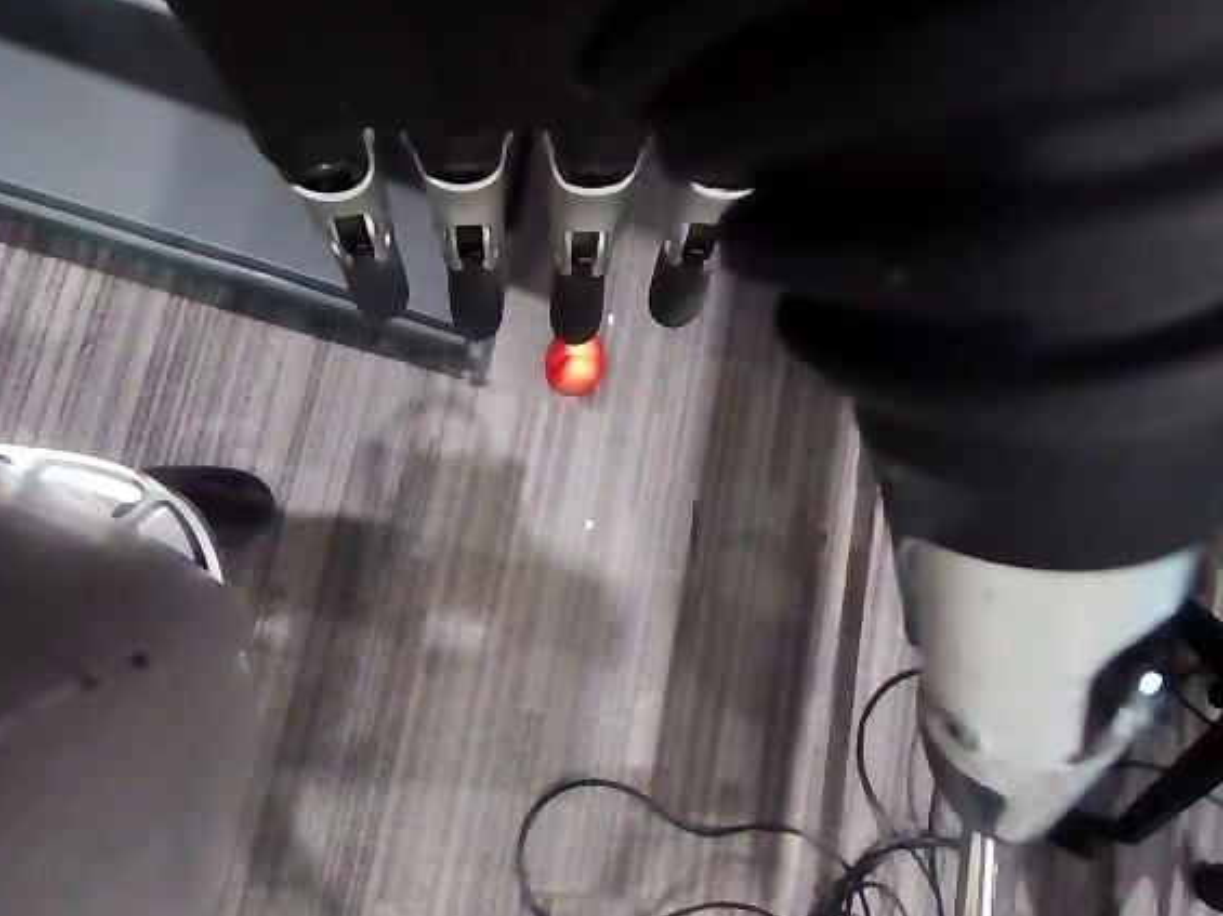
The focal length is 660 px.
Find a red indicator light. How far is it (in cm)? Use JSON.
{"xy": [574, 364], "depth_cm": 59.0}
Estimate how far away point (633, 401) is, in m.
0.66
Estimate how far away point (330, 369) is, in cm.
56.8
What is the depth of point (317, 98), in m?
0.08
